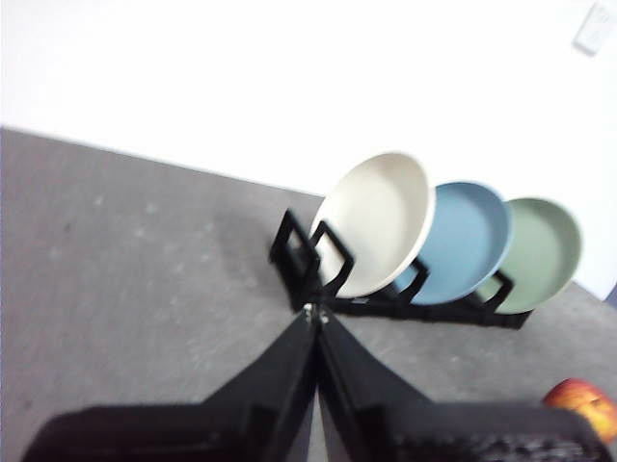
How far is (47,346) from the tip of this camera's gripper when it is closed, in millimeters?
314

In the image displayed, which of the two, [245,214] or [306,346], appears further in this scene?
[245,214]

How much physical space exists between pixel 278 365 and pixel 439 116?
2.988 feet

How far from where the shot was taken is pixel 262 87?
78.1 centimetres

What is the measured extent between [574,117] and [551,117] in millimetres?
64

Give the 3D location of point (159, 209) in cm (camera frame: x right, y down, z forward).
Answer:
(-22.3, -3.2, 62.7)

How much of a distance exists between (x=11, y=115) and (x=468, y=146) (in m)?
0.87

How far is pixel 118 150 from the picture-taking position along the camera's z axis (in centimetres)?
75.4

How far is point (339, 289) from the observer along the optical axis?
52.6cm

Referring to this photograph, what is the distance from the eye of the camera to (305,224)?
0.76 meters

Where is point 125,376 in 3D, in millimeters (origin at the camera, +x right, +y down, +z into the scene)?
(-152, 117, 352)

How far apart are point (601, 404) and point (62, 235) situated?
596 millimetres

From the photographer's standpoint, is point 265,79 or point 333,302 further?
point 265,79

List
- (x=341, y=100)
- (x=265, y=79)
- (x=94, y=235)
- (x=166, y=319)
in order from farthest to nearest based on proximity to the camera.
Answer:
(x=341, y=100) > (x=265, y=79) > (x=94, y=235) > (x=166, y=319)

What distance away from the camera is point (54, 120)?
0.70 meters

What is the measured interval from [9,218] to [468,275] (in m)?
0.54

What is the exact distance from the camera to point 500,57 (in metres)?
0.89

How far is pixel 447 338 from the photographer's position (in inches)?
22.58

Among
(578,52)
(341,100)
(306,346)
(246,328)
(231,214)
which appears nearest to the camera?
(306,346)

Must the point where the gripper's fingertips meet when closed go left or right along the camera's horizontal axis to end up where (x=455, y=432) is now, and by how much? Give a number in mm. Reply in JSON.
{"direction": "right", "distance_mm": 17}

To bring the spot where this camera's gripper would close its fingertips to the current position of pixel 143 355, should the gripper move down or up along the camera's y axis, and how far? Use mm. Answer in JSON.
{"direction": "down", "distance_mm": 80}

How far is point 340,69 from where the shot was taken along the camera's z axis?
2.649 feet

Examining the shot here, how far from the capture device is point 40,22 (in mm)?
624

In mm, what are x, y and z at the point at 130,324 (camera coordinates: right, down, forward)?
(-171, 86, 406)

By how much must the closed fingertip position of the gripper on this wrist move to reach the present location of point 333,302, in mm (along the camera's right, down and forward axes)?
(21, 59, 392)

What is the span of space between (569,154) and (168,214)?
38.13 inches

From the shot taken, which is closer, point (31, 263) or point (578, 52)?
point (31, 263)
